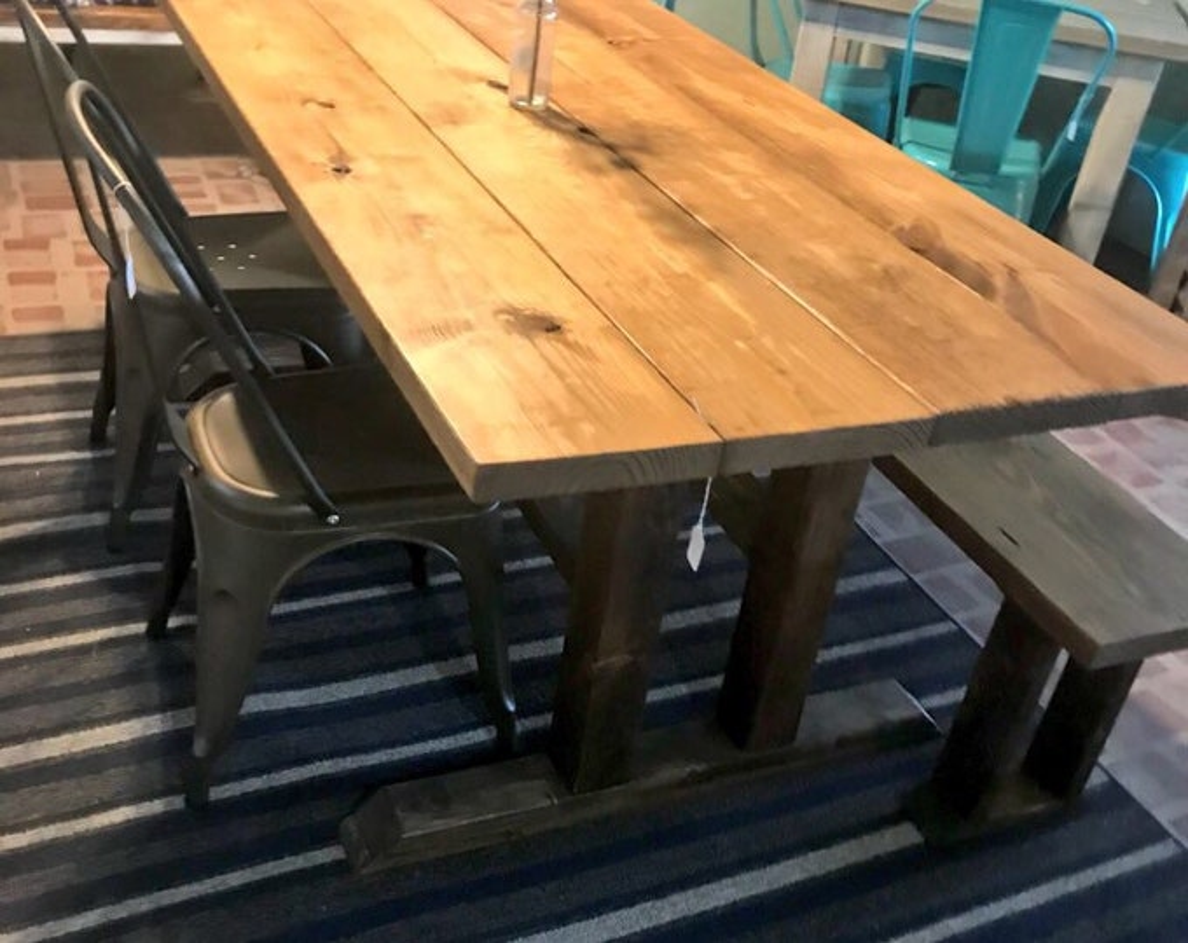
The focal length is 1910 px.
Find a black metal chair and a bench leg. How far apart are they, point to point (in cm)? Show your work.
Black metal chair: at (282, 470), depth ≈ 214.8 cm
Bench leg: at (994, 713), depth ≈ 234.0 cm
Gap in the image plane ≈ 89.4 cm
Depth gap = 234.0 − 214.8 = 19.2 cm
Distance = √(gap in the image plane² + depth gap²) = √(89.4² + 19.2²) = 91.4 cm
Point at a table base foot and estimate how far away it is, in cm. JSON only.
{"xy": [654, 781], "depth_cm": 235.5}
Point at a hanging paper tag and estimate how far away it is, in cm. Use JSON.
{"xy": [697, 533], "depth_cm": 188.5}
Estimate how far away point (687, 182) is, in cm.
220.1
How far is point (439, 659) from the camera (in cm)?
256.9
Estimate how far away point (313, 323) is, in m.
2.587
